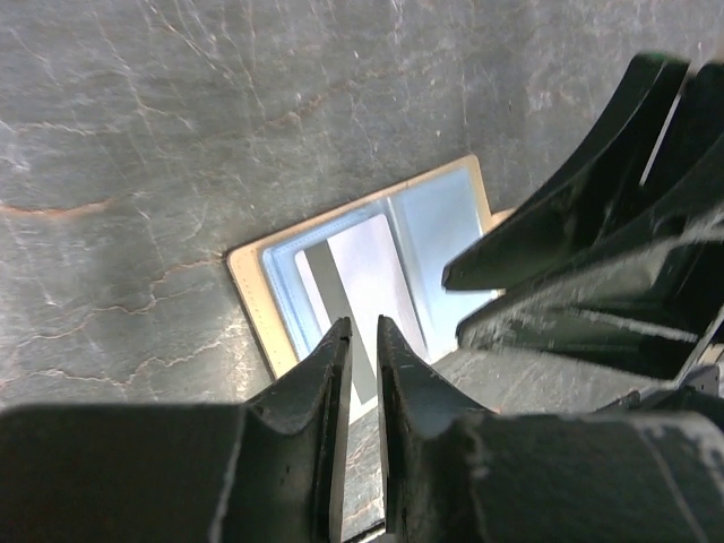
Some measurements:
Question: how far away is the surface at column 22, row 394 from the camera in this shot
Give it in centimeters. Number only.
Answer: 15.3

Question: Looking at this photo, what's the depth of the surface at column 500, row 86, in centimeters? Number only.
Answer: 27.4

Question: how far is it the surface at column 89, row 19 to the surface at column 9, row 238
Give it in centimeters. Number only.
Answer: 8.1

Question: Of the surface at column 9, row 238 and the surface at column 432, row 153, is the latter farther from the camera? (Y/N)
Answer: Y

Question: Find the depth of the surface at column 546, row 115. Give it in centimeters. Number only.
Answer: 30.2

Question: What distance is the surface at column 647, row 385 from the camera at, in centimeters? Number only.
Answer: 42.8

